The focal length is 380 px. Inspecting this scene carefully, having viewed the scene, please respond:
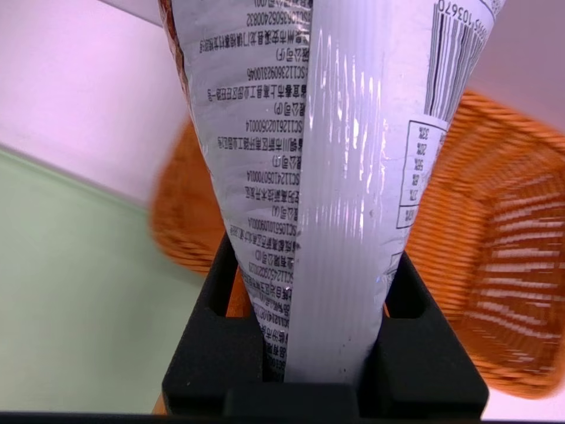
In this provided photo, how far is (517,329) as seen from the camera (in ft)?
0.919

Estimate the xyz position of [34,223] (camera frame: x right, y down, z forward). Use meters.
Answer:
(-0.196, 0.009, 0.293)

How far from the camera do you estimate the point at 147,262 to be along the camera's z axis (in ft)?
0.986

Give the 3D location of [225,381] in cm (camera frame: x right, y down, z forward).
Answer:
(-1.0, 2.9, 6.5)

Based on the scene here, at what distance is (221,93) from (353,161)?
0.080 ft

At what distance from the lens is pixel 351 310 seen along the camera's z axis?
0.223 feet

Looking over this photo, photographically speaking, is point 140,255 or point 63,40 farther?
point 63,40

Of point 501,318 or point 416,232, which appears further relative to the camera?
point 416,232

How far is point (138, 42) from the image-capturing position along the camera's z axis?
34.6 centimetres

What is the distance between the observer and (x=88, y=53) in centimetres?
33.6

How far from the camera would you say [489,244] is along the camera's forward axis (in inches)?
13.23

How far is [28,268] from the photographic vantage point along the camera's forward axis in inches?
11.20

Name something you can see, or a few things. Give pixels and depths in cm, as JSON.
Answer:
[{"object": "blurred orange basket", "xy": [506, 252], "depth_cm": 31.9}]

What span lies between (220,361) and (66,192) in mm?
289

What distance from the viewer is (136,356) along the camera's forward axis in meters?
0.284

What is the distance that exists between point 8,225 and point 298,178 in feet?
1.033

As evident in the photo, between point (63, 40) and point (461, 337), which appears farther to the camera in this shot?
point (63, 40)

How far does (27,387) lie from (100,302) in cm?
7.5
